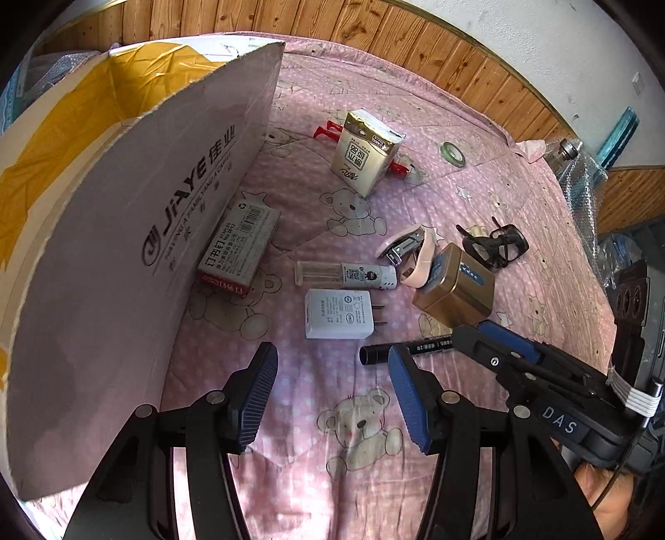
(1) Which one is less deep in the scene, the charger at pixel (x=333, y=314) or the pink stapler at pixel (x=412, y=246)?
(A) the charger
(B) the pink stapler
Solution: (A)
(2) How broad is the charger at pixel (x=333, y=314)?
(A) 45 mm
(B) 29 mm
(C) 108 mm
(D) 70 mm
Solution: (A)
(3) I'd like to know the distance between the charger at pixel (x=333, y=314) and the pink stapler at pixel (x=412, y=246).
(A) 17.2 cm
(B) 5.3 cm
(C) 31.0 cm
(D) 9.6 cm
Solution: (D)
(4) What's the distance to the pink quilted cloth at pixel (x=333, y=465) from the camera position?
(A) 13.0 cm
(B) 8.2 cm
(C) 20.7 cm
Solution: (A)
